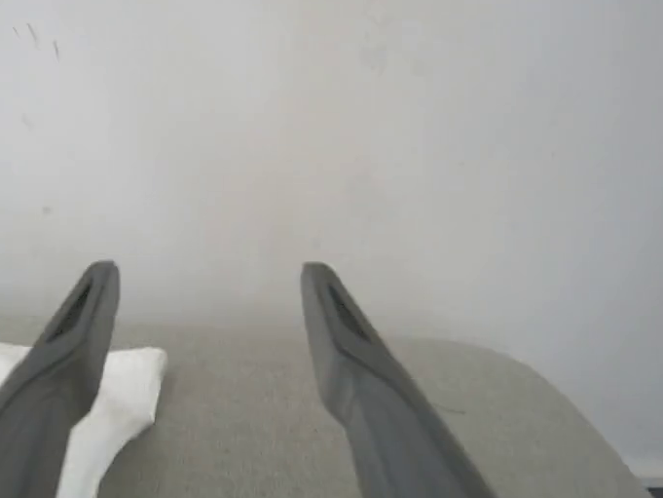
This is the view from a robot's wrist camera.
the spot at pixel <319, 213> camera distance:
457 millimeters
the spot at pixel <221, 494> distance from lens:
247 millimeters
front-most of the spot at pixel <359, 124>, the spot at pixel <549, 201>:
the spot at pixel <359, 124>
